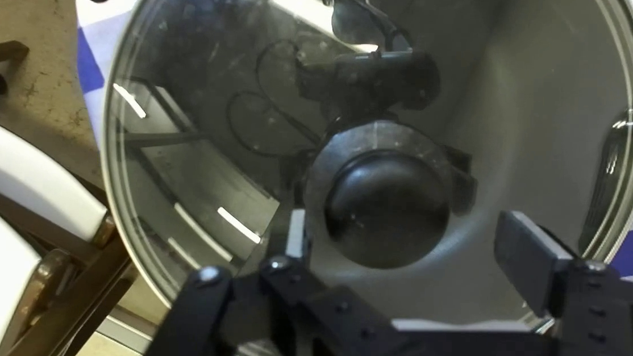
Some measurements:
**How far into the scene is the knob seen at [387, 210], counting from the camera? Use metres. Use a full sentence.**
The depth at the knob seen at [387, 210] is 0.144 m.

**Please tell me the depth of the point at [557, 261] as seen from the camera. Use metres. Use a full sentence.**
The point at [557, 261] is at a depth of 0.125 m.

**What's farther from the viewpoint: the point at [628, 31] or the point at [363, 248]? Use a full sentence.**
Between the point at [628, 31] and the point at [363, 248], the one lying at greater depth is the point at [628, 31].

**Which is nearer in depth, the point at [328, 160] or the point at [11, 301]? Use a full sentence.**
Of the point at [328, 160] and the point at [11, 301], the one in front from the camera's view is the point at [328, 160].

**The point at [3, 227] is how far from the camera? Use metres. Use a full sentence.**
The point at [3, 227] lies at roughly 0.522 m from the camera.

**Give me the depth of the point at [115, 170]. Use metres. Use a full sentence.**
Seen from the camera, the point at [115, 170] lies at a depth of 0.196 m.

**need distance the point at [3, 227] to the knob seen at [387, 210]
Use metres. Use a full sentence.**
From the point at [3, 227] to the knob seen at [387, 210] it is 0.559 m.

